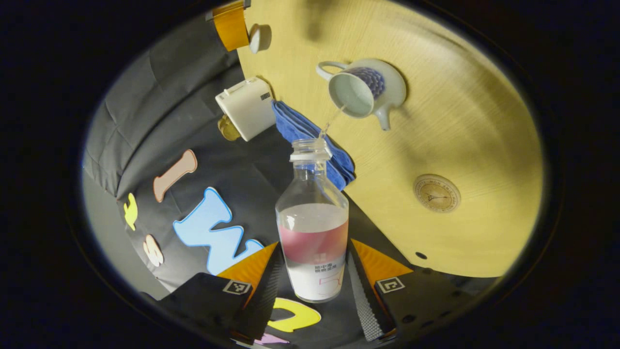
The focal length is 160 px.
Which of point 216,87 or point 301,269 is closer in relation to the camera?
point 301,269

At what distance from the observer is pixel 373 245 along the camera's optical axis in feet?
1.64

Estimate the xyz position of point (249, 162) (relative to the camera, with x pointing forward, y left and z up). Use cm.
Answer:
(50.1, 21.2, 5.4)

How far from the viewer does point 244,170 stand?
1.609ft

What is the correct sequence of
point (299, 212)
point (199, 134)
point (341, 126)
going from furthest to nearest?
point (199, 134) > point (341, 126) > point (299, 212)

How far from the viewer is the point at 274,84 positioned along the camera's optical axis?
0.37 meters

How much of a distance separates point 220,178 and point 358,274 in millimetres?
533

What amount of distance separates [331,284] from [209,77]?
2.271ft

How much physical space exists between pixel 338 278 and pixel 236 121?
0.50 m

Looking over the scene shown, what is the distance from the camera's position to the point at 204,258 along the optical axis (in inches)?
16.15

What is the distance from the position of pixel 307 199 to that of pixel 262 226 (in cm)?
43.9

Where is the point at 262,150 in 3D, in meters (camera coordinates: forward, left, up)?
(0.524, 0.172, 0.103)

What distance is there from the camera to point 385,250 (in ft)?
1.63

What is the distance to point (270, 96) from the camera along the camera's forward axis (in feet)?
1.41

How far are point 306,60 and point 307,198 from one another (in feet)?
0.95

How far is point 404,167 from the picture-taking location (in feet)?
0.83

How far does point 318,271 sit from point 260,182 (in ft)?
1.44

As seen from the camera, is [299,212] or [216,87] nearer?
[299,212]

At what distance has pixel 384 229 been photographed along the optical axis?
48.8 centimetres

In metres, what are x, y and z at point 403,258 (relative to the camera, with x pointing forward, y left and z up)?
(0.491, -0.402, -0.403)

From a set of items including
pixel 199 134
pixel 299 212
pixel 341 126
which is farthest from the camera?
pixel 199 134

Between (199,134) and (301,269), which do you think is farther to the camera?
(199,134)

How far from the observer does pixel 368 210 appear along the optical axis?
0.50m
